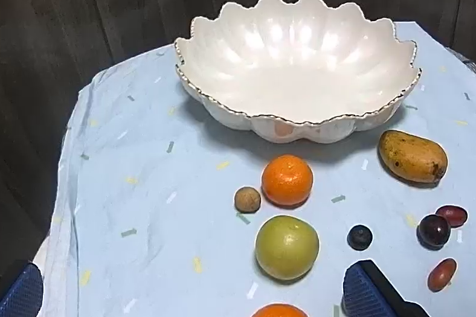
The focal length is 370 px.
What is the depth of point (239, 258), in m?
0.290
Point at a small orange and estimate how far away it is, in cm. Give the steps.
Location: (286, 179)
Opposite edges: (261, 176), (312, 186)
Apparent size = √((312 - 261)² + (186 - 176)²) = 52 px
Real size ≈ 4.5 cm
Distance = focal length · real size / apparent size = 370 · 4.5 / 52 = 32.0 cm
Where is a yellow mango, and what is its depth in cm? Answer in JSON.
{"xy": [413, 156], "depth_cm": 29.6}
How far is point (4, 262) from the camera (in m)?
0.647
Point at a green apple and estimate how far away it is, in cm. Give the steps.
Location: (286, 247)
Opposite edges: (270, 277), (300, 219)
Apparent size = √((300 - 270)² + (277 - 219)²) = 65 px
Real size ≈ 4.7 cm
Distance = focal length · real size / apparent size = 370 · 4.7 / 65 = 26.8 cm
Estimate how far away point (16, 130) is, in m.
0.542
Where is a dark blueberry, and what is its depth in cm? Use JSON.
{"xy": [359, 236], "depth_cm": 27.4}
